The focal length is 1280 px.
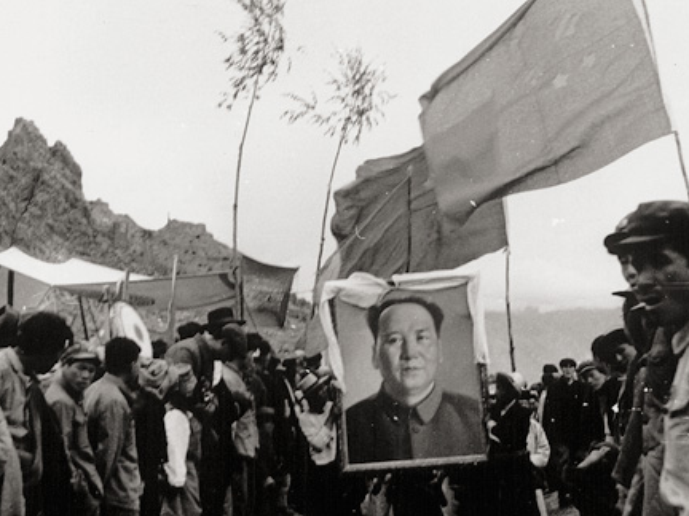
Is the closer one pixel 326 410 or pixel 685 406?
pixel 685 406

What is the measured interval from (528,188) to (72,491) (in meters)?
3.11

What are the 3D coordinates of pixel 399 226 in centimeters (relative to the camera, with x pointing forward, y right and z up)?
(1224, 52, 29)

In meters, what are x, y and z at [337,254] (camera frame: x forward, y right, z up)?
(12.75, -0.07, 0.04)

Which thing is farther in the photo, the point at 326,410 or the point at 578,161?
the point at 326,410

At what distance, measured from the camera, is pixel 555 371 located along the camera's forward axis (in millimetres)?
13830

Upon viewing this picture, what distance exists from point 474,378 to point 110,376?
391 cm

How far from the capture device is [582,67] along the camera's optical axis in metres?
7.23

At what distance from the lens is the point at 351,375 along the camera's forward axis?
36.1ft

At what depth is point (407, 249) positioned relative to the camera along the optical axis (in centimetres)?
1195

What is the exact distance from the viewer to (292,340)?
39.0 m

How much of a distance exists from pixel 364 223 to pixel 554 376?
2438 mm

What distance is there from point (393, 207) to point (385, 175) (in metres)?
0.31

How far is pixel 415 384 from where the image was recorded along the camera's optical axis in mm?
10851

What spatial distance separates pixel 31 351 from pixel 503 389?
20.0 ft

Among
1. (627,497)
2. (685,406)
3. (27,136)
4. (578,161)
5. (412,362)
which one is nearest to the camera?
(685,406)

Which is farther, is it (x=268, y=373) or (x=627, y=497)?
(x=268, y=373)

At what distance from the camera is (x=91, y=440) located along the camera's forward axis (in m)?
7.61

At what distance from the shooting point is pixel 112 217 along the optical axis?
1762 inches

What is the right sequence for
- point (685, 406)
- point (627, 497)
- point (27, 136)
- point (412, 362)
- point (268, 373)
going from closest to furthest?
1. point (685, 406)
2. point (627, 497)
3. point (412, 362)
4. point (268, 373)
5. point (27, 136)

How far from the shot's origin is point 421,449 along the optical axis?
10.8m

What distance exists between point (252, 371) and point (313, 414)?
96 centimetres

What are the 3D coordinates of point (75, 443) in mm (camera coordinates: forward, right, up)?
(7220, -1519, -1050)
